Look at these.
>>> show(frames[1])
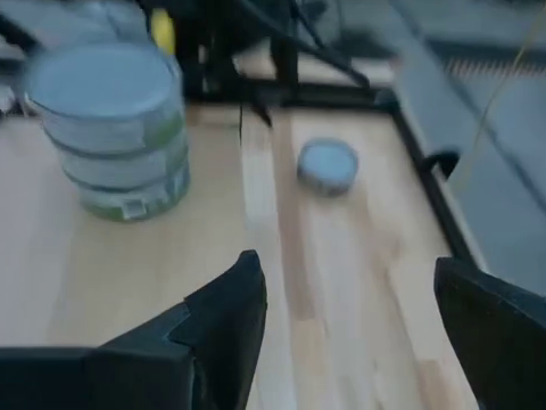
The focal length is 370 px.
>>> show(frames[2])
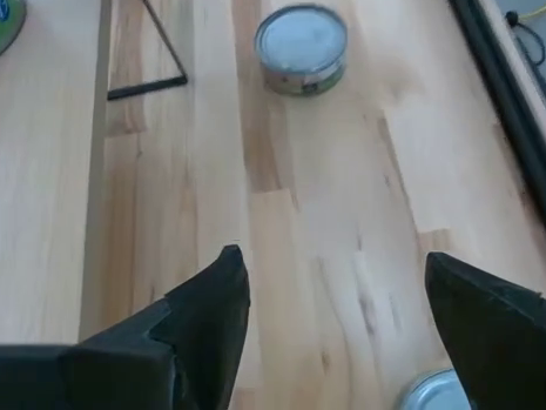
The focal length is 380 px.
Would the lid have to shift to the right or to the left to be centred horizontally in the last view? left
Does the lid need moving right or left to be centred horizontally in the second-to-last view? right
